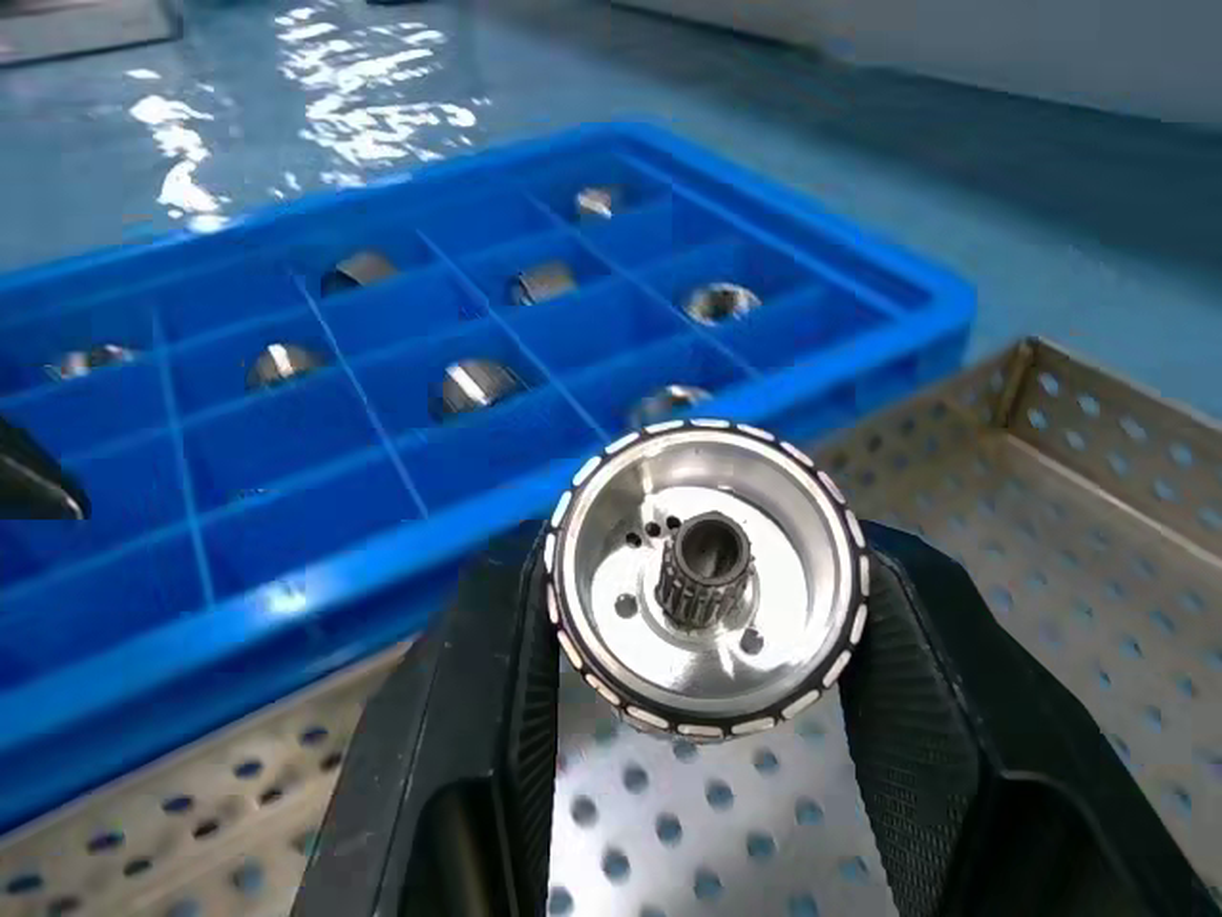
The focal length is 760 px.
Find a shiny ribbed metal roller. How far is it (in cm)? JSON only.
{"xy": [707, 558], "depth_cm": 8.3}
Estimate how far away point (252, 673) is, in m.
0.175
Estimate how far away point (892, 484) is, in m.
0.262
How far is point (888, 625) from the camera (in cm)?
7.6
